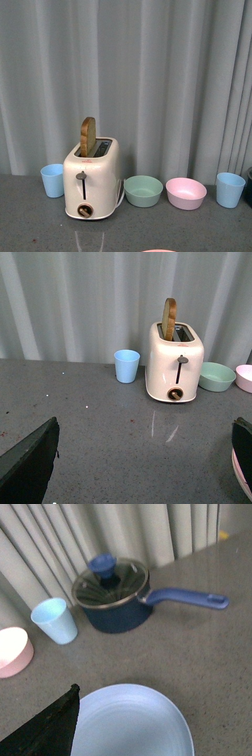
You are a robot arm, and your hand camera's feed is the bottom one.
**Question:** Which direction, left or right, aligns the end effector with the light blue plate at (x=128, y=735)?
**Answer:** left

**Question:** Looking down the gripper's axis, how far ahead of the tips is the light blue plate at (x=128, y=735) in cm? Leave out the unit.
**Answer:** 16.8

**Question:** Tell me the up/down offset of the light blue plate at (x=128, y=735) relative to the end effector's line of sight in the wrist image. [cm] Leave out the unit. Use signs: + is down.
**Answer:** 23.7

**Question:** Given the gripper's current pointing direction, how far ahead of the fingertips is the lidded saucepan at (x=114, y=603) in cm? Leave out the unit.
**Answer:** 35.1

